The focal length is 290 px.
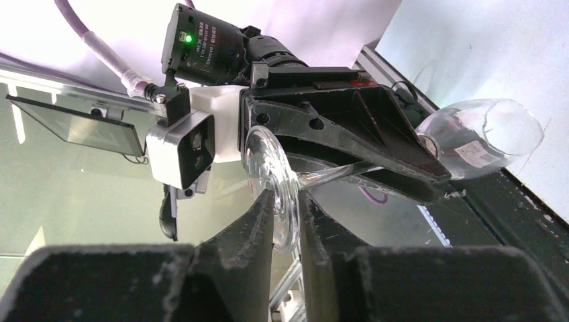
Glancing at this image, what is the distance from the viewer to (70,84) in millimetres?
633

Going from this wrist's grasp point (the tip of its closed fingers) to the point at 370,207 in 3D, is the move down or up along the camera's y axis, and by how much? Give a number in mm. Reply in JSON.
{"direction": "down", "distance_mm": 77}

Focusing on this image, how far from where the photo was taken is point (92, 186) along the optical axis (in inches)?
47.47

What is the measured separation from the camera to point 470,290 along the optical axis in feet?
0.100

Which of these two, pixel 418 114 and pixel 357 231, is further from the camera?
pixel 357 231

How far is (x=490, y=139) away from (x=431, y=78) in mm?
363

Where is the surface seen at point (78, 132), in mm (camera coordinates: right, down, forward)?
(-480, -66, 657)

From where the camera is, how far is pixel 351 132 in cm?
17.3

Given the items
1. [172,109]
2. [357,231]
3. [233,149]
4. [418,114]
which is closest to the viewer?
[172,109]

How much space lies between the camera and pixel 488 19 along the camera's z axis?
422mm

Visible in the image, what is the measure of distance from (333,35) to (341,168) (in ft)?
1.964

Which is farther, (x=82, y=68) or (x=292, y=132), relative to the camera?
(x=82, y=68)

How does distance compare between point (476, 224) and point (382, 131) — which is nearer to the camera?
point (382, 131)

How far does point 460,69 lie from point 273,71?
1.310 feet

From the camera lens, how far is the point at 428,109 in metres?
0.496

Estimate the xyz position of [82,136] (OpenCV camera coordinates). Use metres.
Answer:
(-0.496, -0.060, 0.693)

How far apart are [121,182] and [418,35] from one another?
4.138 feet

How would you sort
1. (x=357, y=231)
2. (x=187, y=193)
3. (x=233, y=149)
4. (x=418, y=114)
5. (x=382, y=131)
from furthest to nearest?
(x=187, y=193)
(x=357, y=231)
(x=418, y=114)
(x=233, y=149)
(x=382, y=131)

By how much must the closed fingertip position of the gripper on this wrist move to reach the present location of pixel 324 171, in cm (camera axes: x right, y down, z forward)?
(2.4, -1.2, 3.1)

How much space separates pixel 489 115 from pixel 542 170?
0.703 feet

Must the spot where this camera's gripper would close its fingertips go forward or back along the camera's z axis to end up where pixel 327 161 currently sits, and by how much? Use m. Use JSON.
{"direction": "forward", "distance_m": 0.039}

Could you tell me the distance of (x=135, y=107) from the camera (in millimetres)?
691

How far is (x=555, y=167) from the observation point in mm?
318

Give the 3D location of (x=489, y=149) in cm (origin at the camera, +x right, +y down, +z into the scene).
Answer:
(13.3, -0.8, 18.8)

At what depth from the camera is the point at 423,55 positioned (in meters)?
0.529

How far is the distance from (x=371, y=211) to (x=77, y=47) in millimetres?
705

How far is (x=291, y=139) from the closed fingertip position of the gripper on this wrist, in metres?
0.053
